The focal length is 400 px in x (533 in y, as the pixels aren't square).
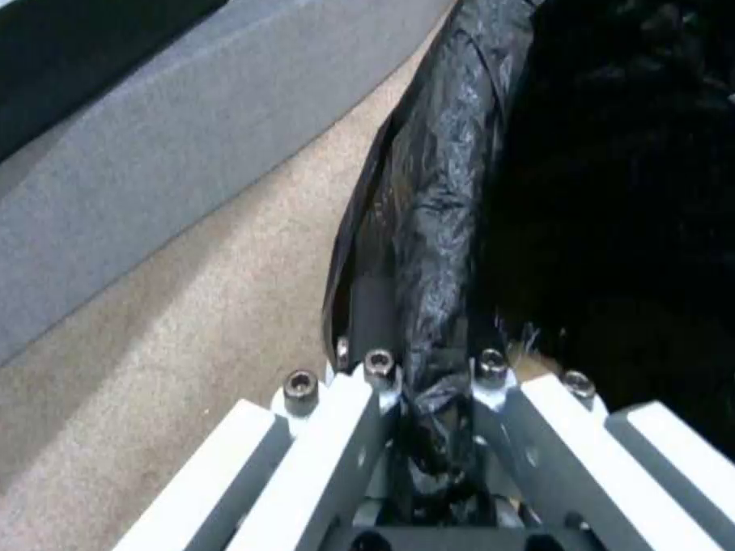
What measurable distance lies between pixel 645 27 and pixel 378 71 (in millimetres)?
555

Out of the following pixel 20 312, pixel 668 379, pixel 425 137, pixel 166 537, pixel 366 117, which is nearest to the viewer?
pixel 166 537

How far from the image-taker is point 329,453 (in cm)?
7.2

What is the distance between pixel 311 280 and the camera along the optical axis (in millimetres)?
519

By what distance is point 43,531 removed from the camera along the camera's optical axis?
378 mm

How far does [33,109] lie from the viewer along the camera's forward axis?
1.040ft

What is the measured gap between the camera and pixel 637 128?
18.8cm

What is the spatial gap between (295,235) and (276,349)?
0.132 meters

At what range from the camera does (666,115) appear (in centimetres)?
18.1

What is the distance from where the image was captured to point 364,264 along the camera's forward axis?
0.132m

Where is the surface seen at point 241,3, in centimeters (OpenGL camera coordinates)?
(-14.2, 23.1, -44.3)

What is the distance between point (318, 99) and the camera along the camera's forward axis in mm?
589

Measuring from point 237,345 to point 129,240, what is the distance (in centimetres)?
16.1

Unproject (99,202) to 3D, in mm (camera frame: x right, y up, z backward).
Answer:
(-286, 58, -421)

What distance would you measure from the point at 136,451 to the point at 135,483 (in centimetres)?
2.5

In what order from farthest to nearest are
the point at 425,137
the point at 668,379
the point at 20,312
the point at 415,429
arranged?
1. the point at 20,312
2. the point at 668,379
3. the point at 425,137
4. the point at 415,429

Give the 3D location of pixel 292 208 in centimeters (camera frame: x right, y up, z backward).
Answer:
(-10.7, 7.3, -57.0)

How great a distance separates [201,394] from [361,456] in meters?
0.413

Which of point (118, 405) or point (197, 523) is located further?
point (118, 405)

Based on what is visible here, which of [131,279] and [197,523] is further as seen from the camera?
[131,279]

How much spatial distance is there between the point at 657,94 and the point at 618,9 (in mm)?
41

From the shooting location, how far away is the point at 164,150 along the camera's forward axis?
44.7 centimetres

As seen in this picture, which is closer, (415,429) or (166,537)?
(166,537)
